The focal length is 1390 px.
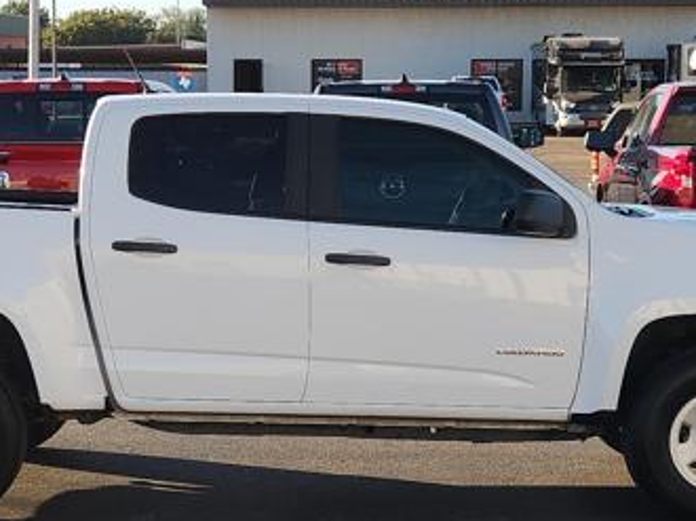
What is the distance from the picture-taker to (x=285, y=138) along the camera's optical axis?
250 inches

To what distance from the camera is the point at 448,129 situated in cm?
636

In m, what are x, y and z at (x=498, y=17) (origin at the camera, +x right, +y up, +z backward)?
(5.45, 8.77, -51.40)

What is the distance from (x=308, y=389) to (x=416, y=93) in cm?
721

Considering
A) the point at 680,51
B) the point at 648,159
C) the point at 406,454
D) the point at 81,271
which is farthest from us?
the point at 680,51

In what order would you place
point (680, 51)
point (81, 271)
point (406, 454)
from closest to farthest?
point (81, 271) → point (406, 454) → point (680, 51)

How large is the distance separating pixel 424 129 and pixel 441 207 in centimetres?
37

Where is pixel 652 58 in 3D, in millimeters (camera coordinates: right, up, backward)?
(10987, 7276, -51246)

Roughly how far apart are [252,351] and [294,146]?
3.12 feet

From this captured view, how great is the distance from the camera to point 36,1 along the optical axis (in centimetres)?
2900

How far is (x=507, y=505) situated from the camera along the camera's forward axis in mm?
6740

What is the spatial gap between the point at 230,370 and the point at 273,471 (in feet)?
4.35

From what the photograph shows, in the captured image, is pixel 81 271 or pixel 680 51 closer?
pixel 81 271

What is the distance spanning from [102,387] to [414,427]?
141cm

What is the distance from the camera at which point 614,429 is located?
21.3 feet

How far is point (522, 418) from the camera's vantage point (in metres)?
6.26

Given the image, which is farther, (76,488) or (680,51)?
(680,51)

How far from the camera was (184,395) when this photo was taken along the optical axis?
6185 mm

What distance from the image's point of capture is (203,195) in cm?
623

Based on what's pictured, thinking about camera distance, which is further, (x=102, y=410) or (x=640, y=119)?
(x=640, y=119)

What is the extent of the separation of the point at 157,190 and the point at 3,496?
165cm

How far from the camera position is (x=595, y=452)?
25.8 feet

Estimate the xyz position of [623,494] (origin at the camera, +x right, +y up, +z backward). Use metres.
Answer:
(1.38, -1.17, -6.94)
